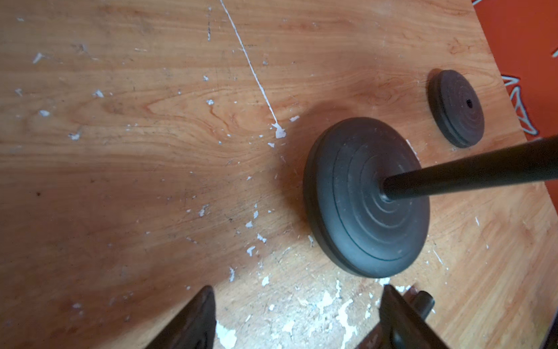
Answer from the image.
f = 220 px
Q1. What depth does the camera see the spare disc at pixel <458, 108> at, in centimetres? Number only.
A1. 28.5

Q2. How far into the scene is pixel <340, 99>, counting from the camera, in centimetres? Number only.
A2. 22.8

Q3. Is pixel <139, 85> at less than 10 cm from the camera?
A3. no

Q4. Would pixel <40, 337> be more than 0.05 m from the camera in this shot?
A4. yes

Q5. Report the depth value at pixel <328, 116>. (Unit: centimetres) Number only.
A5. 21.7

